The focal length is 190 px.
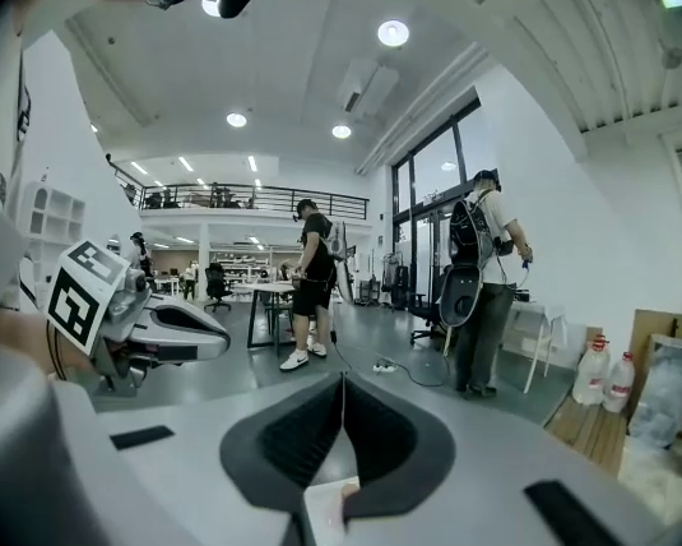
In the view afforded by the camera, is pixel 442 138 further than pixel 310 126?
No

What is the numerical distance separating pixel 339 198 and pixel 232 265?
4.33 metres

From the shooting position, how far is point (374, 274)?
241.57 inches

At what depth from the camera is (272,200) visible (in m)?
6.17

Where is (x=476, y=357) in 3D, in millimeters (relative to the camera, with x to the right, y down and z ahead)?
(1059, 658, 1242)

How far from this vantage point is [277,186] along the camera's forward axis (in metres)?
6.15

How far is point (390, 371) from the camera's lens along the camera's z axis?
1785 millimetres

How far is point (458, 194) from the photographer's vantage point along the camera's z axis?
3.49 metres

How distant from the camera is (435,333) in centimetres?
261.5

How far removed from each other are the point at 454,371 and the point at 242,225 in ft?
21.23

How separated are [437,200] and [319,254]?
11.727ft

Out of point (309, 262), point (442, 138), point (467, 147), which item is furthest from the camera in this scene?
point (442, 138)

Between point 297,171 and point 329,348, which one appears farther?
point 297,171

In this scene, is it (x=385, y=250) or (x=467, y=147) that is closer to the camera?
(x=467, y=147)

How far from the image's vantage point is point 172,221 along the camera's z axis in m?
5.10

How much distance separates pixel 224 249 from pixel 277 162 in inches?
141.23

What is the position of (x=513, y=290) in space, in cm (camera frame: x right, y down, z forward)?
(122.0, 11.2, 108.8)

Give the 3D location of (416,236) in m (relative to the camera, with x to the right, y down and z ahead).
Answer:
(2.029, -0.992, 4.964)

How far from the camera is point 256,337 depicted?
2542 millimetres

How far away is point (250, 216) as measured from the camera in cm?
574.8

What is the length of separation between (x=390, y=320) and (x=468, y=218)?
3110 millimetres

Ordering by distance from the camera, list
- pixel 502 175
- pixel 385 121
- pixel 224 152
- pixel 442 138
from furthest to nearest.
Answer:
pixel 224 152
pixel 385 121
pixel 442 138
pixel 502 175

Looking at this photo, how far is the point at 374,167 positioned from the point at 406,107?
2.53 metres
